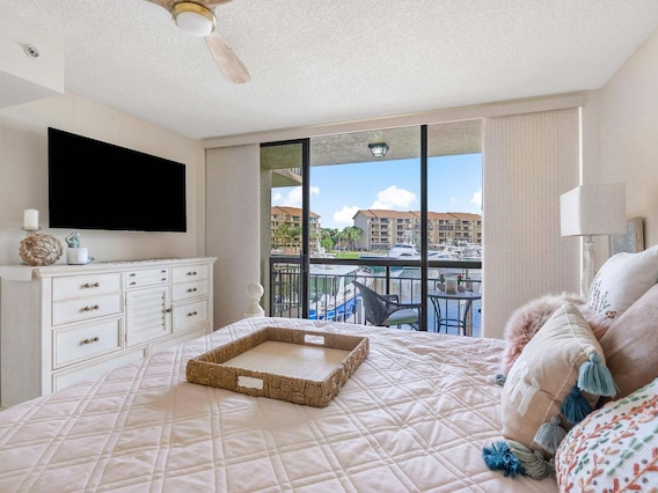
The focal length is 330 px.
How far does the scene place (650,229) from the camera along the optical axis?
1.99 m

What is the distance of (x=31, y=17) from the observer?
72.7 inches

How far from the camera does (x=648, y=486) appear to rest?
0.44 metres

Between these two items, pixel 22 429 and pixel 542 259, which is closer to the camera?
pixel 22 429

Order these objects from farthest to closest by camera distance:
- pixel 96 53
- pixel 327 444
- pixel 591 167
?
pixel 591 167 → pixel 96 53 → pixel 327 444

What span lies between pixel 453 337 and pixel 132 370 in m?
1.45

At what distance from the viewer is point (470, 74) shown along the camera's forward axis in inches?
95.0

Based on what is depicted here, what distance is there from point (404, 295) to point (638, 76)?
289 cm

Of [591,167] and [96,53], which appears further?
[591,167]

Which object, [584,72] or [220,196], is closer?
[584,72]

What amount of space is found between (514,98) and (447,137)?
0.81 meters

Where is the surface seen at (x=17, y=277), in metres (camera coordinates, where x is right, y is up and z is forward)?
(-2.00, -0.20, 2.19)

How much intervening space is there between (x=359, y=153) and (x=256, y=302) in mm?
2344

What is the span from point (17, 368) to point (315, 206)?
9.22 ft

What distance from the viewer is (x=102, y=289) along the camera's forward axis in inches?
99.7

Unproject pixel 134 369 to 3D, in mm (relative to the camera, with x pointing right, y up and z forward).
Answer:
(-734, -469, 1278)

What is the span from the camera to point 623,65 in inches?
88.1

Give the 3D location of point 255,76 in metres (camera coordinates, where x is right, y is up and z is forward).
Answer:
(-0.54, 1.26, 2.48)

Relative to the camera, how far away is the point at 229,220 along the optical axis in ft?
13.1

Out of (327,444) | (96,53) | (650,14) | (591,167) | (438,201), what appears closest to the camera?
(327,444)

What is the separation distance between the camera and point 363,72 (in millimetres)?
2397

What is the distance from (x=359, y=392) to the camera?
1.10 m

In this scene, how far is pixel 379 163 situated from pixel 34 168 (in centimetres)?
315
